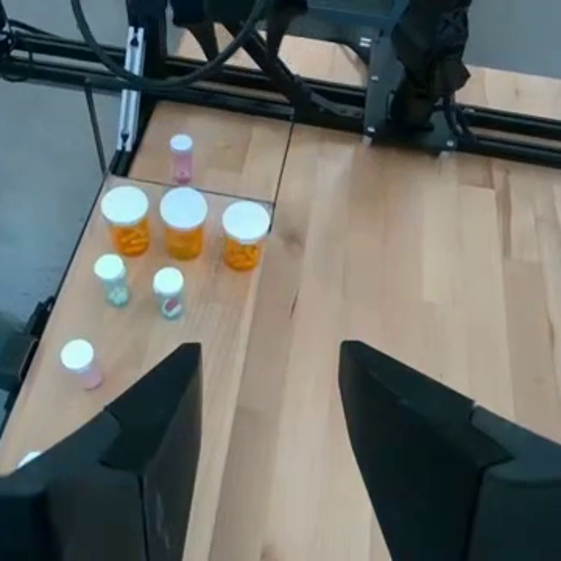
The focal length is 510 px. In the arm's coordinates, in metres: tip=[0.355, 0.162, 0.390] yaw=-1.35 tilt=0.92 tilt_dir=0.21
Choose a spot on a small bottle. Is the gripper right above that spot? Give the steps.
Small bottle: pixel (167, 285)
Where the gripper would land: (237, 539)
Offset right in the image ≈ -0.063 m
Offset up in the image ≈ 0.194 m
Image right, in the arm's axes = (cos(yaw), sin(yaw)) = (cos(-1.35), sin(-1.35)) = (0.219, -0.976)
Image up, in the arm's axes = (-sin(yaw), cos(yaw)) = (0.976, 0.219)
Move = offset right · image right + offset up · image up = -0.063 · (0.219, -0.976) + 0.194 · (0.976, 0.219) = (0.176, 0.104) m
New position = tip + move = (0.355, 0.162) + (0.176, 0.104) = (0.531, 0.266) m
Distance to move = √(0.176² + 0.104²) = 0.204 m
Lined up (within 0.02 m)? 0.204 ≥ 0.02, so no
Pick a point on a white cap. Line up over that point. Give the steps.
White cap: pixel (125, 201)
Where the gripper would land: (237, 539)
Offset right in the image ≈ -0.110 m
Offset up in the image ≈ 0.283 m
Image right, in the arm's axes = (cos(yaw), sin(yaw)) = (cos(-1.35), sin(-1.35)) = (0.219, -0.976)
Image up, in the arm's axes = (-sin(yaw), cos(yaw)) = (0.976, 0.219)
Move = offset right · image right + offset up · image up = -0.110 · (0.219, -0.976) + 0.283 · (0.976, 0.219) = (0.252, 0.169) m
New position = tip + move = (0.355, 0.162) + (0.252, 0.169) = (0.607, 0.331) m
Distance to move = √(0.252² + 0.169²) = 0.303 m
Lined up before the move (within 0.02 m)? 0.303 ≥ 0.02, so no
